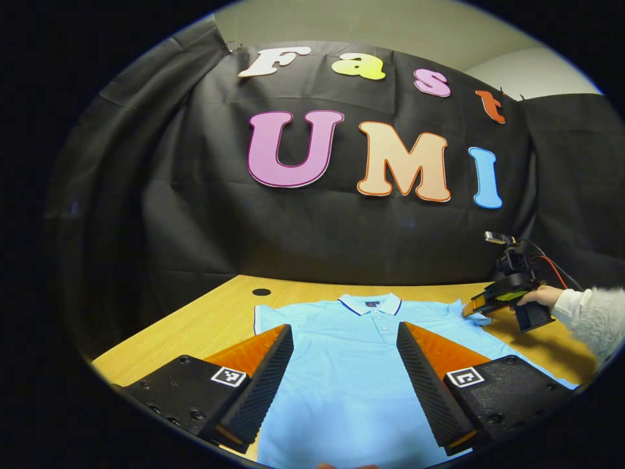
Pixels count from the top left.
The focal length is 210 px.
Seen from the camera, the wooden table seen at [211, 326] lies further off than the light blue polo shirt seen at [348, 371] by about 10.5 centimetres.
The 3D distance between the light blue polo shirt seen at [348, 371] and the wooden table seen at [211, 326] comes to 25.7 centimetres.
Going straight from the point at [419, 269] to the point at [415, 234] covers 13.6 centimetres.
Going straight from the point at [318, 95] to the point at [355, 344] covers 81.1 centimetres.
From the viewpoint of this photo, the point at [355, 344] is 28.8 centimetres away.
